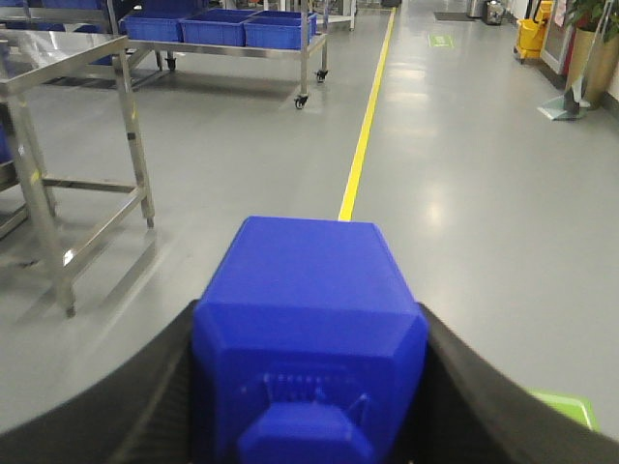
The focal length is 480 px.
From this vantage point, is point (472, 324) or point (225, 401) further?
point (472, 324)

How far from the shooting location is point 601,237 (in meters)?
2.03

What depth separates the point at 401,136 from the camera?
9.791 ft

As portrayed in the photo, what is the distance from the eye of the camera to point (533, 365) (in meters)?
1.42

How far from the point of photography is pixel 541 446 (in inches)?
2.46

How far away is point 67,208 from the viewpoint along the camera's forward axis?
2.16 m

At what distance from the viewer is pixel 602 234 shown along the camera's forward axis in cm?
204.3

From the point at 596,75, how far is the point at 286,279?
154.32 inches

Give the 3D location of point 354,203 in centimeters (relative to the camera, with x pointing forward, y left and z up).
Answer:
(224.8, -20.7, 6.1)

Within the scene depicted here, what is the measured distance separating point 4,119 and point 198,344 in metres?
1.38

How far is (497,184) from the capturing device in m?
2.44

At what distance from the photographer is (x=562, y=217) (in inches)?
84.94

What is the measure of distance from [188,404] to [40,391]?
148.7 centimetres

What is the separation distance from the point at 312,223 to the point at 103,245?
1969mm

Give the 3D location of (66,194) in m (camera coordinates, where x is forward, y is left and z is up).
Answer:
(2.262, 1.144, 0.102)

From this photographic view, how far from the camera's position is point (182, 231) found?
2019 millimetres

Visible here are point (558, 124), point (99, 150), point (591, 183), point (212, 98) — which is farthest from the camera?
point (212, 98)

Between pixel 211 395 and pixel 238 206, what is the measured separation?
2.15 meters

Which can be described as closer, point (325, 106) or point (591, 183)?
point (591, 183)

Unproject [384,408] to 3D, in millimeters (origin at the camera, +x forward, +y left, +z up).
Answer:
(87, -13, -35)

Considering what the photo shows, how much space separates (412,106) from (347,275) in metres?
3.55

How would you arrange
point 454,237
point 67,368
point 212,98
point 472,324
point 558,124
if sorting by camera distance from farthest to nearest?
point 212,98 > point 558,124 > point 454,237 > point 472,324 > point 67,368

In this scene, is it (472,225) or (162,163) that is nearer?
(472,225)
